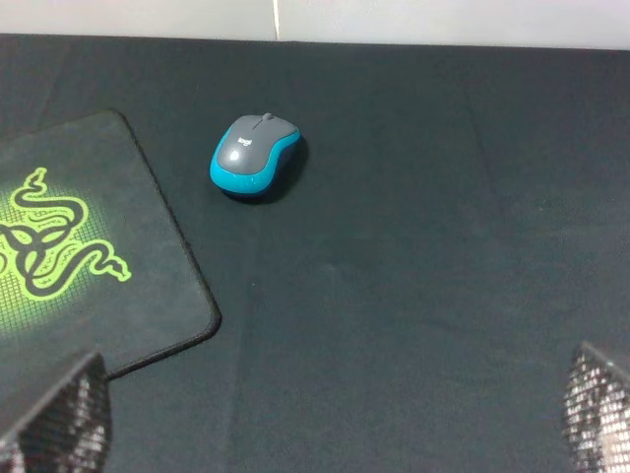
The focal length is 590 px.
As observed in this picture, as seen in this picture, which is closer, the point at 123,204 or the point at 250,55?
the point at 123,204

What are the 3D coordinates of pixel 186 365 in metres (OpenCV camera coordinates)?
(-0.086, 0.085, 0.406)

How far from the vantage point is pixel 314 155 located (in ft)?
1.773

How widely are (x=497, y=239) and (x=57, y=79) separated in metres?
0.470

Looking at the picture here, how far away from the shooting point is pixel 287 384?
1.293 ft

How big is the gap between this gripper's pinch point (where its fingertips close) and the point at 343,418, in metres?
0.272

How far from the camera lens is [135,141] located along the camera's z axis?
556 millimetres

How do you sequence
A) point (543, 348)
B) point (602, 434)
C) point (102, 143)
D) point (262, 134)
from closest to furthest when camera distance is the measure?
point (602, 434) < point (543, 348) < point (262, 134) < point (102, 143)

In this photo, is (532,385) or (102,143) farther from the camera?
(102,143)

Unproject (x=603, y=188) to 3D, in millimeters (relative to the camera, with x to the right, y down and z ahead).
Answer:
(245, -43, 505)

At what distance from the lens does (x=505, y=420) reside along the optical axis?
1.231ft

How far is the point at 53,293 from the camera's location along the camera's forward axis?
0.444m

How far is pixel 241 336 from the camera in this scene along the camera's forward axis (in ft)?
1.375

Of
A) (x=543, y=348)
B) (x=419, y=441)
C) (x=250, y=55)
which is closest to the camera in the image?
(x=419, y=441)

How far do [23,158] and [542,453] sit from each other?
19.07 inches

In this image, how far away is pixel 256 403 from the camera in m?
0.387

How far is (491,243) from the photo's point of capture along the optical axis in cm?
46.8

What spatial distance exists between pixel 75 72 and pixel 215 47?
14.9cm

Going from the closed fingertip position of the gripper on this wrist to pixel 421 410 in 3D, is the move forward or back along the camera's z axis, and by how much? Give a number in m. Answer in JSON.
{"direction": "forward", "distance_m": 0.261}

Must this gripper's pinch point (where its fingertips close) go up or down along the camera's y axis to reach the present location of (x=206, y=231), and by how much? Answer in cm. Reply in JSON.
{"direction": "up", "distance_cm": 3.8}

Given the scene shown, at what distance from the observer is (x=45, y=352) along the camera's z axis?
16.24 inches

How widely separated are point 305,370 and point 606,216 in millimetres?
278

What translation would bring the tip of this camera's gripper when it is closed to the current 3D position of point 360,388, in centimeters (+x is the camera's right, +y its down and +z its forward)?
(2.7, 6.7, 27.1)

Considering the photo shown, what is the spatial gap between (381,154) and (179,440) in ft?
0.986

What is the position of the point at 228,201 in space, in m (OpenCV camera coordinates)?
(-0.072, -0.033, 0.505)

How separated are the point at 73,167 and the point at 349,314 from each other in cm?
28.8

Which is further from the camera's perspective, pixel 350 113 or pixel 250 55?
pixel 250 55
